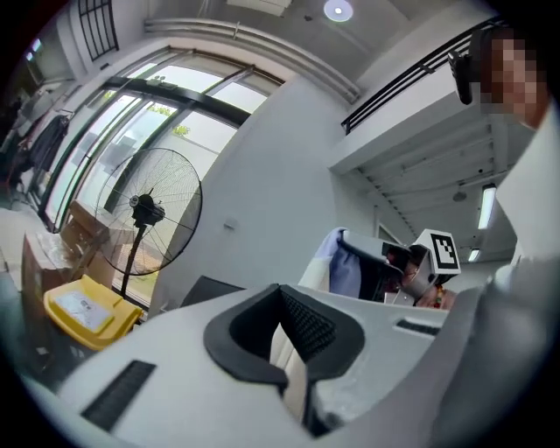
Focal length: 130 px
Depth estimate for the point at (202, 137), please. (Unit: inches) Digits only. 53.2
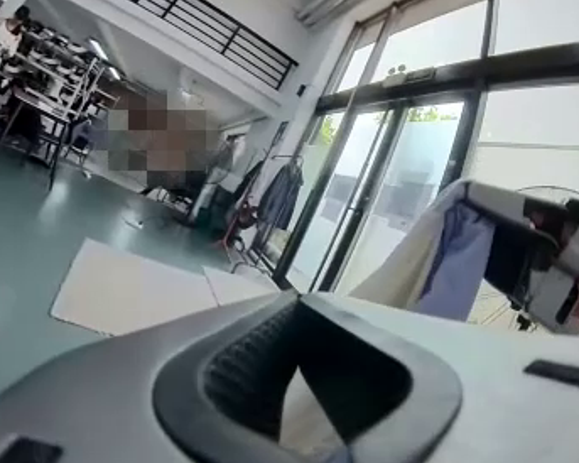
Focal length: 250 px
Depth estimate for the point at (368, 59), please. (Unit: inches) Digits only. 112.3
